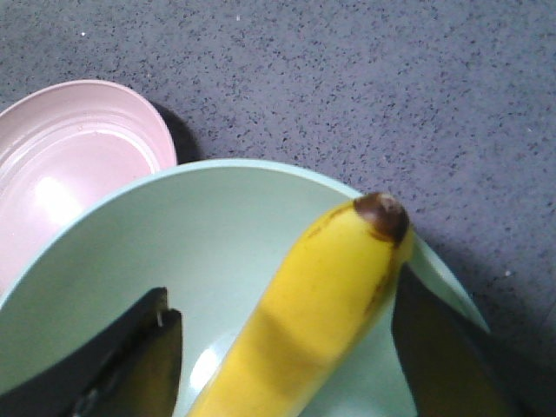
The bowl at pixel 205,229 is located 3.7 in from the end effector's fingertips.
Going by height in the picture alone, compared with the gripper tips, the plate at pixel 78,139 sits higher.
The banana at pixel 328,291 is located 0.7 in from the end effector's fingertips.
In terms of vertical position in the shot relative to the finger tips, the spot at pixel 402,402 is further down.
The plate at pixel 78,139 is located 10.4 in from the end effector's fingertips.
